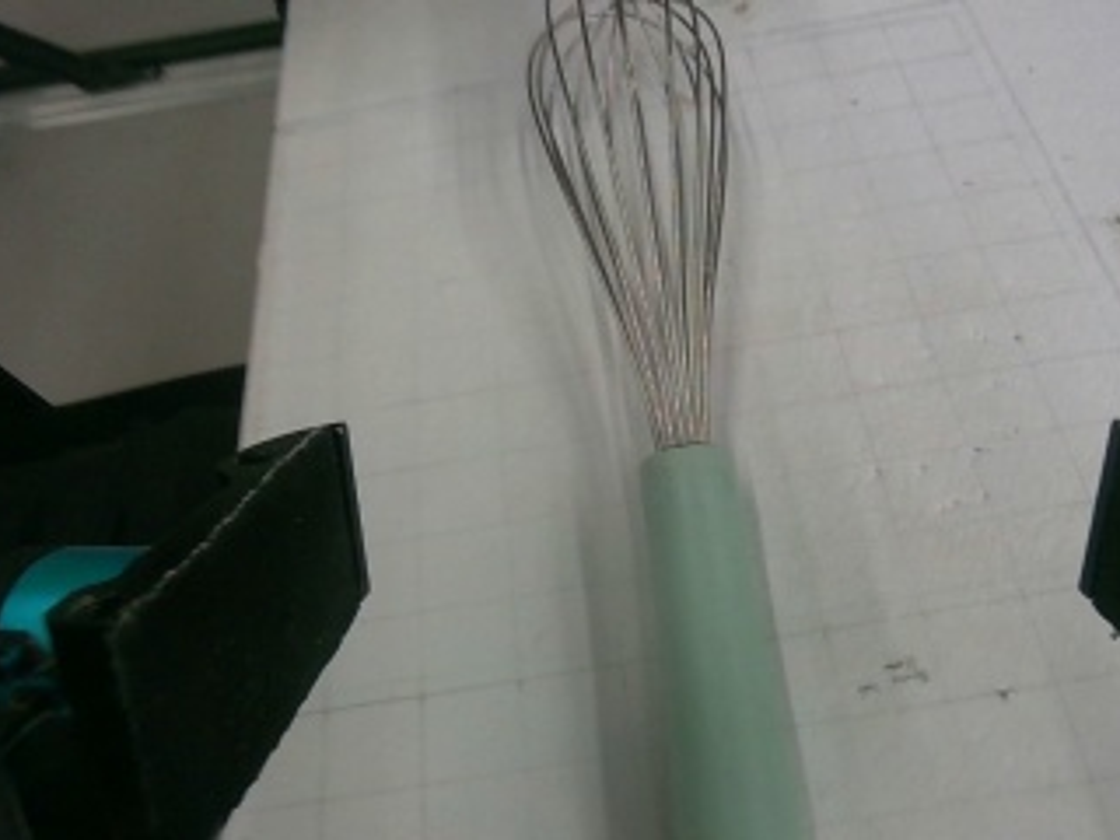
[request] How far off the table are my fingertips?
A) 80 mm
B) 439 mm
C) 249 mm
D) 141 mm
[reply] A
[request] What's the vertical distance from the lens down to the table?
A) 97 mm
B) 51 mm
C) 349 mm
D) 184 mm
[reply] D
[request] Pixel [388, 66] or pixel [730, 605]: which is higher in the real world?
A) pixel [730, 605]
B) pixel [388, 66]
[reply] A
